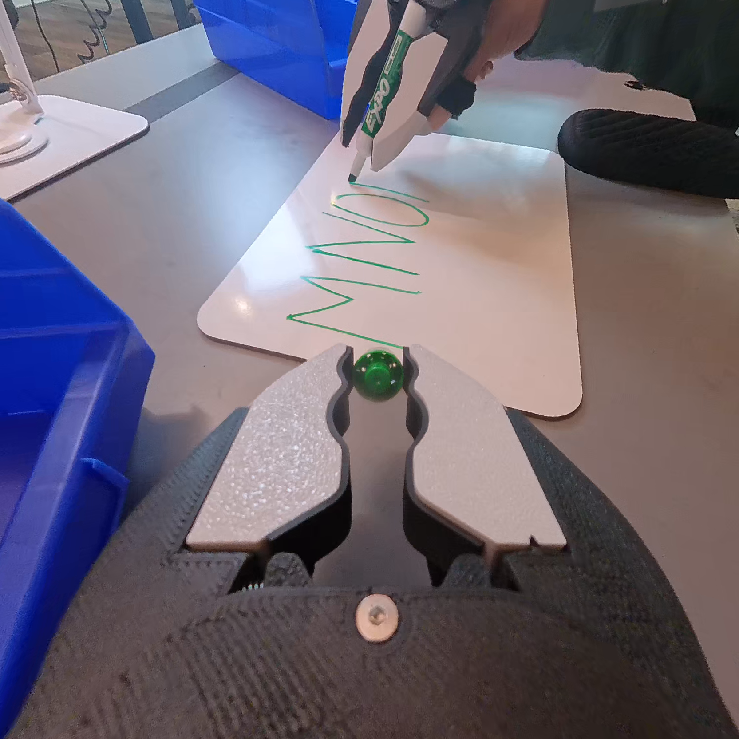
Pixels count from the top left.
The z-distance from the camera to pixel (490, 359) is 208 mm.
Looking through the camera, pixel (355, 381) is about 126 mm away.
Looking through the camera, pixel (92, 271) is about 248 mm away.
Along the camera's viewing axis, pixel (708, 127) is 357 mm out.
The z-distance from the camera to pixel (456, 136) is 382 mm.
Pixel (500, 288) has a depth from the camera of 243 mm.
